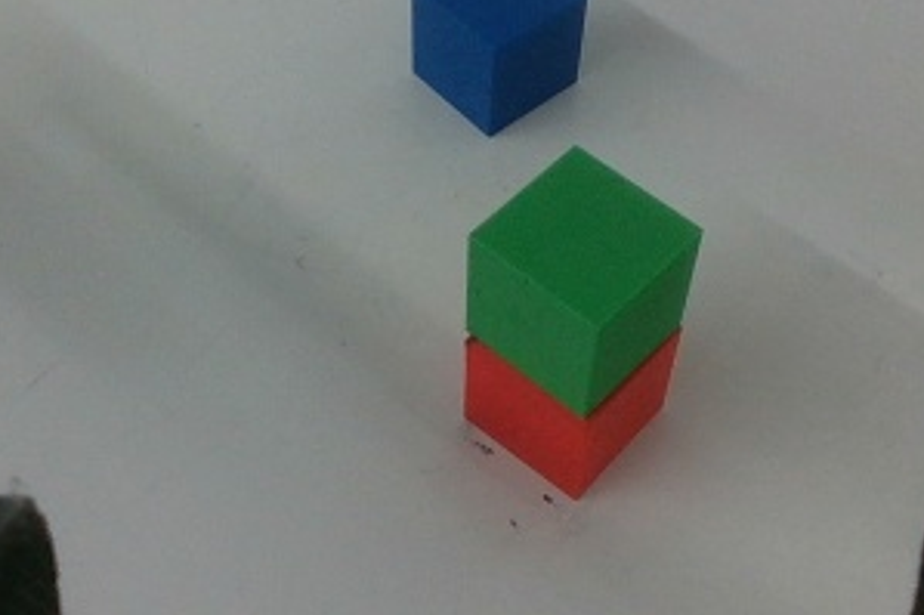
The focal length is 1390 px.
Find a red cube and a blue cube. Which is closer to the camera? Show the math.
Red cube: pixel (563, 415), depth ≈ 44.0 cm
Blue cube: pixel (499, 26), depth ≈ 54.5 cm
Comparison: 44.0 < 54.5
Closer to the camera: red cube
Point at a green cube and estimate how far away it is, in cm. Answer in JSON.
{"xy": [585, 276], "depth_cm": 39.9}
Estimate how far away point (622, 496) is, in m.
0.477
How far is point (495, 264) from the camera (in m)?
0.409
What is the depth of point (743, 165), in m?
0.574
